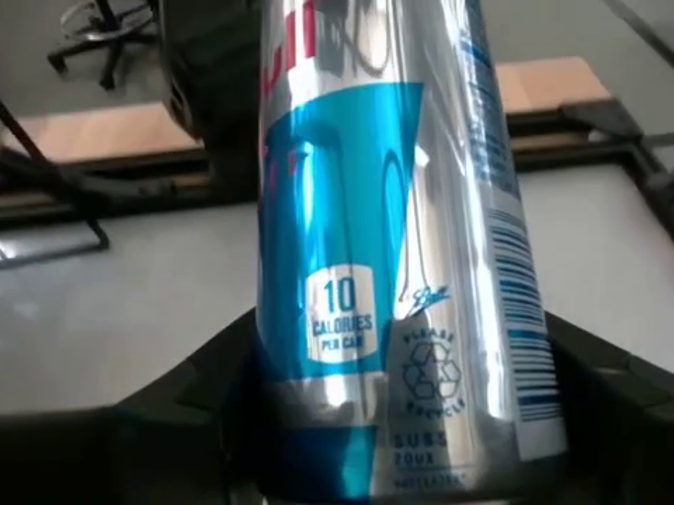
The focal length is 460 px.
Input: Camera-to-spot at (597, 366) range (cm)?
Output: I'd say 7.5cm.
Input: what is distance of the spot at (216, 56) to the camera
(Unit: cm)
Output: About 32.8cm from the camera.
Input: What is the distance between the camera and the spot at (649, 27) (cm)?
Output: 200.2cm from the camera.
Input: between the spot at (645, 34) and the spot at (622, 411) which is further from camera
Output: The spot at (645, 34) is further away.
Input: Looking at this photo, what's the depth of the spot at (524, 299) (cm)?
Output: It's about 7.5cm away.
